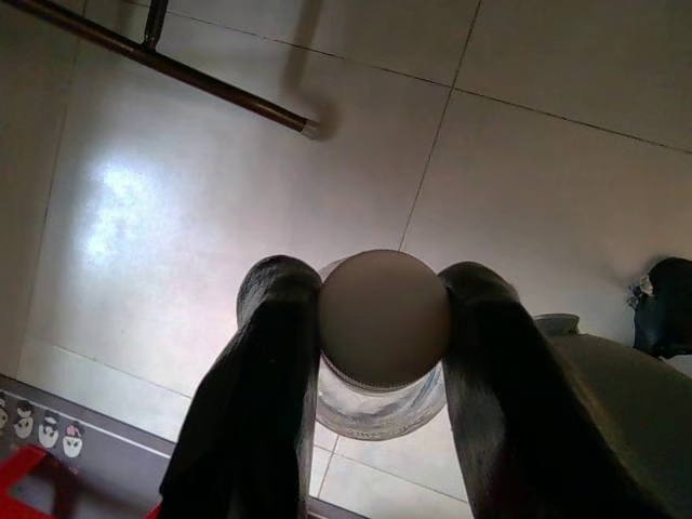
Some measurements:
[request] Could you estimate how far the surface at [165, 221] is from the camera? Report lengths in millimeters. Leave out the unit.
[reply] 752
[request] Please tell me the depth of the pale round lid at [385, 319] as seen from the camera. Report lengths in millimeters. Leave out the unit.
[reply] 84
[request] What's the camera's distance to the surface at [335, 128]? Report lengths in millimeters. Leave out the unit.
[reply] 672
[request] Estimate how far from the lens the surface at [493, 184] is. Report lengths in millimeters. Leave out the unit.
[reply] 635
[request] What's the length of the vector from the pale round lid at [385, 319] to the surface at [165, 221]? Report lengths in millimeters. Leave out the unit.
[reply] 747
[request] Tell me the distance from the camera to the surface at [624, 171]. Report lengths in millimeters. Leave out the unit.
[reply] 602
